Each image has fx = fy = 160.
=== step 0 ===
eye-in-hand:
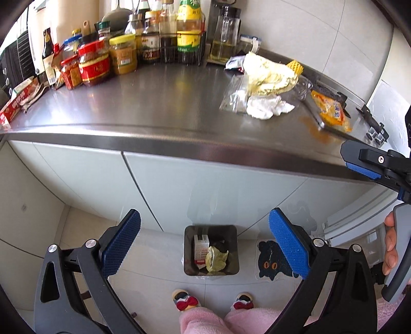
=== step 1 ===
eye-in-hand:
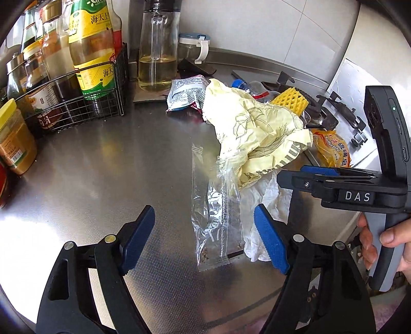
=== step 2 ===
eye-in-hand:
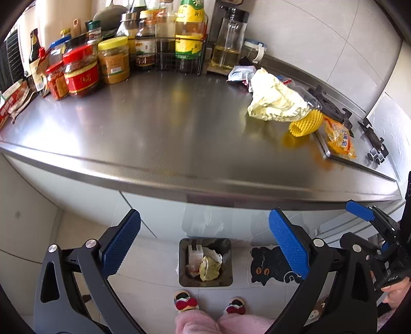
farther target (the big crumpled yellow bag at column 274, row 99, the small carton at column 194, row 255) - the small carton
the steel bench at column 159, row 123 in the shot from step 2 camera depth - 22.9 cm
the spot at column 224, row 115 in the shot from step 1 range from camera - 17.2 cm
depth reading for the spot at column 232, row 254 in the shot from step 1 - 13.3 cm
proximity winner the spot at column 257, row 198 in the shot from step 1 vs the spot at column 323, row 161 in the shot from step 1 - the spot at column 257, row 198 in the shot from step 1
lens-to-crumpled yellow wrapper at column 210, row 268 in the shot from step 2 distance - 55.0 cm
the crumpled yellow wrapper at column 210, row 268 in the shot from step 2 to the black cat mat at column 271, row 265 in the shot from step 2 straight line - 54.4 cm
